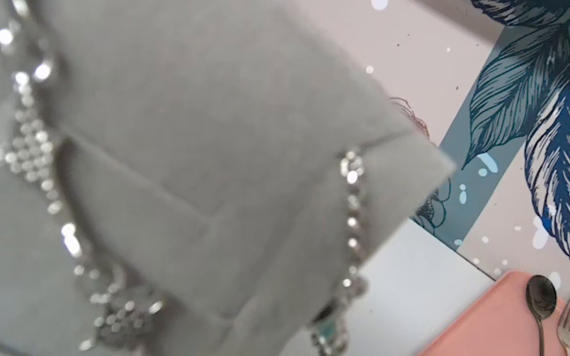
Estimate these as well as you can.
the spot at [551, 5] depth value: 49.2 cm
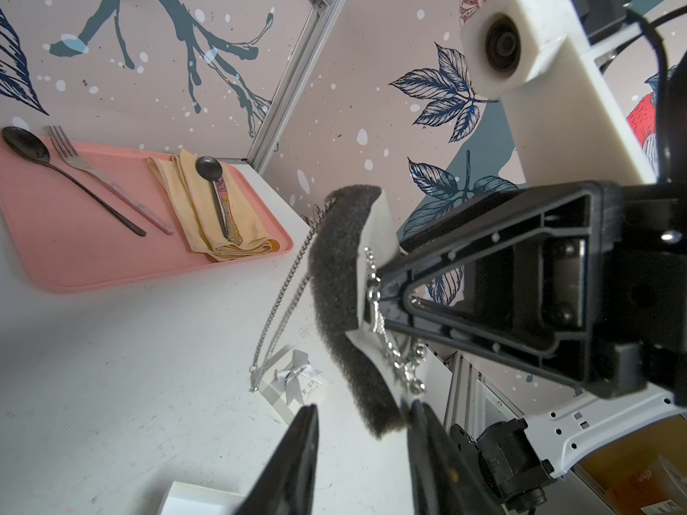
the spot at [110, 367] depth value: 31.7 cm
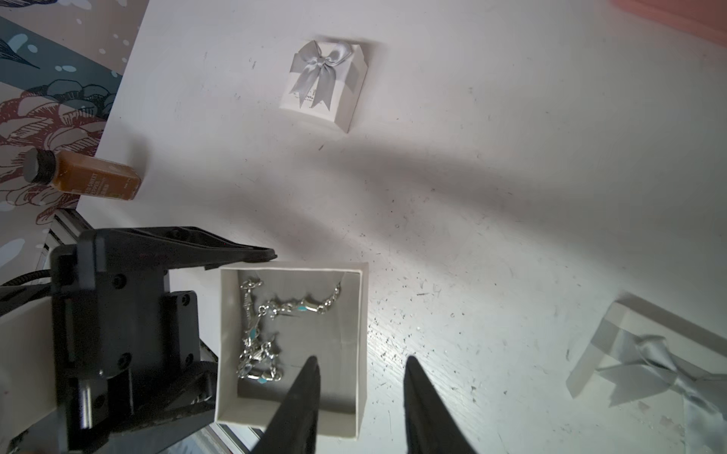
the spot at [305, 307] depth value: 12.7 cm
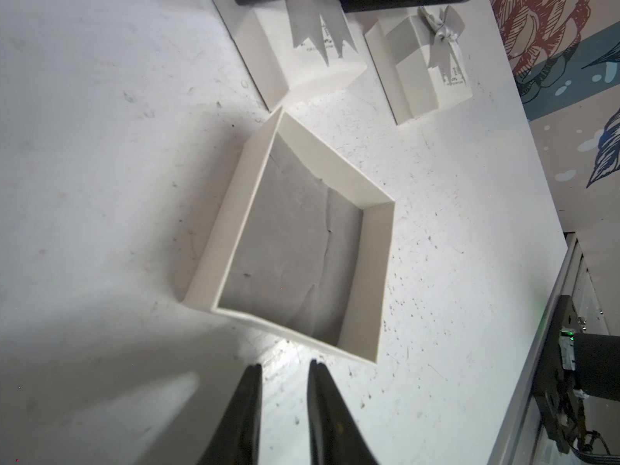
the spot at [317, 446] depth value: 8.2 cm
